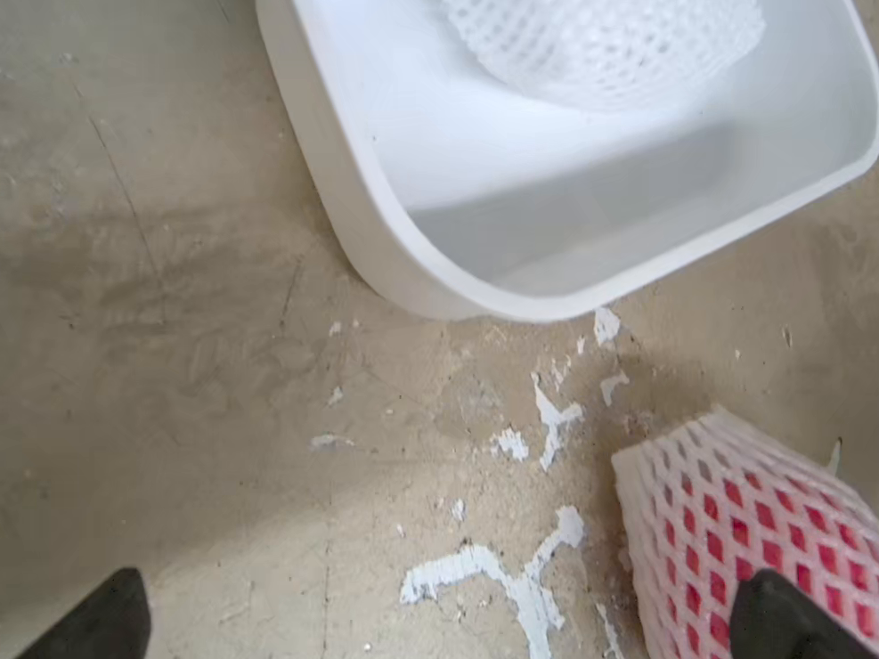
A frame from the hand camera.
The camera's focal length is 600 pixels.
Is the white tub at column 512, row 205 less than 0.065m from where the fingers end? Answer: No.
